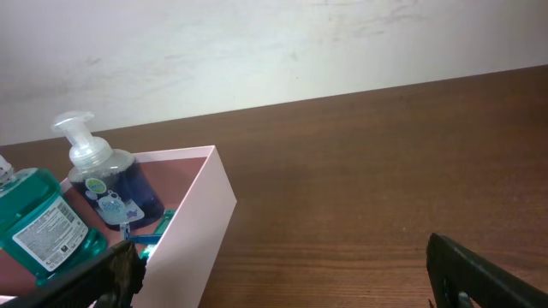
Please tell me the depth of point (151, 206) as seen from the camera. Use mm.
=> I'd estimate 372 millimeters.
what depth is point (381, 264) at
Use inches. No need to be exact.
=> I'd estimate 10 inches.
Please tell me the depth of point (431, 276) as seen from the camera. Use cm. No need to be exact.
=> Its depth is about 9 centimeters.
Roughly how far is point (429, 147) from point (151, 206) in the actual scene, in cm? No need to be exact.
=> Looks like 39 centimeters.
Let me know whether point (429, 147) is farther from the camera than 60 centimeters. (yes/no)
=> no
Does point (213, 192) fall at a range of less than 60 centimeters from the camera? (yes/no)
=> yes
